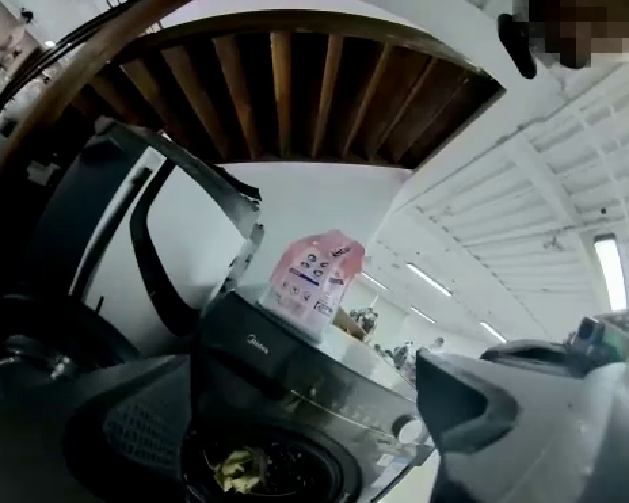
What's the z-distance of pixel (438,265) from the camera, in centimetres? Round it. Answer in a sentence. The estimated depth of pixel (438,265) from the camera is 328cm.
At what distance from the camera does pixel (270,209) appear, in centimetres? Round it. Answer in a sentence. Relative to the camera, pixel (270,209) sits at a depth of 176cm.
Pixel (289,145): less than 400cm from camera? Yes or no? Yes.
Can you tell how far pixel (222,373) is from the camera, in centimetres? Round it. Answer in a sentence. The camera is separated from pixel (222,373) by 33cm.
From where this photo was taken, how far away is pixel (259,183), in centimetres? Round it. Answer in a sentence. Pixel (259,183) lies at roughly 175cm from the camera.
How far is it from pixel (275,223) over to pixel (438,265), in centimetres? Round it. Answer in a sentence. The vector from pixel (275,223) to pixel (438,265) has a length of 297cm.
